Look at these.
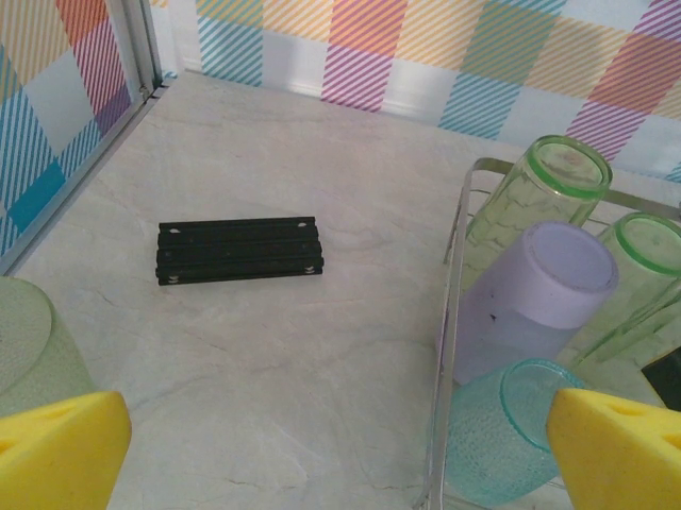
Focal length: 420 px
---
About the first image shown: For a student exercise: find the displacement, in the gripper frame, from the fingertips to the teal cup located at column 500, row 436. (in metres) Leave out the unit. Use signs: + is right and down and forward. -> [0.088, 0.110, 0.088]
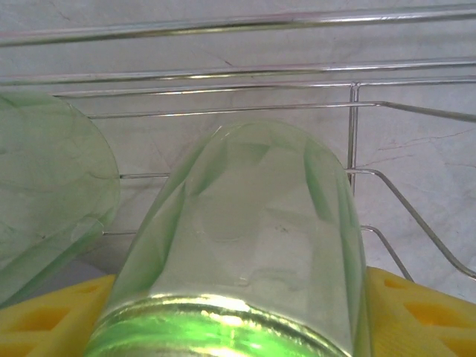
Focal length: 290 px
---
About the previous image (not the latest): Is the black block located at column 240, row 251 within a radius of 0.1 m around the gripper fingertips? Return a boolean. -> false
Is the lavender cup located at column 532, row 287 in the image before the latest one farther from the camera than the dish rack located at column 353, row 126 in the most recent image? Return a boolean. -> true
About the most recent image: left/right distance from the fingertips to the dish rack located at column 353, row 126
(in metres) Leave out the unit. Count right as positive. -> 0.066
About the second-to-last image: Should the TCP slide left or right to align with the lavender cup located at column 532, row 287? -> right
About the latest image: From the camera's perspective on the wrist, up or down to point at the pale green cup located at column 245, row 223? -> up
